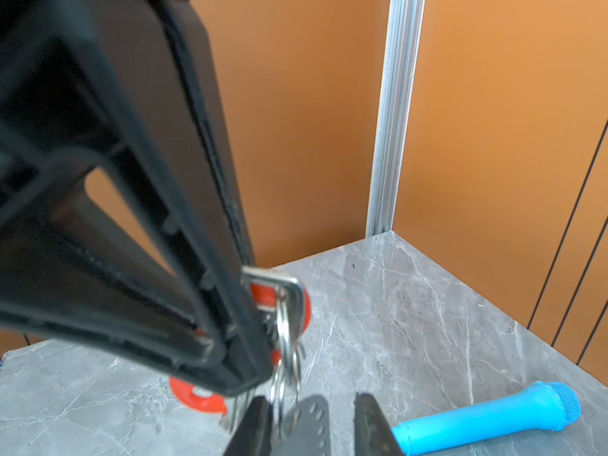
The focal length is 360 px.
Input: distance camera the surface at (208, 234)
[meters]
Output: 0.066 meters
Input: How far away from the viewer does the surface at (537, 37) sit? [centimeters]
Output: 45.4 centimeters
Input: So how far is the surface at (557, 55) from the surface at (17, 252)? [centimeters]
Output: 57.0 centimeters
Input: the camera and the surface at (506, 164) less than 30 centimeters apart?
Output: No
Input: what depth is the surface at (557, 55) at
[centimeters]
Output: 43.9 centimeters
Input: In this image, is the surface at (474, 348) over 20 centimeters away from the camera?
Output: Yes
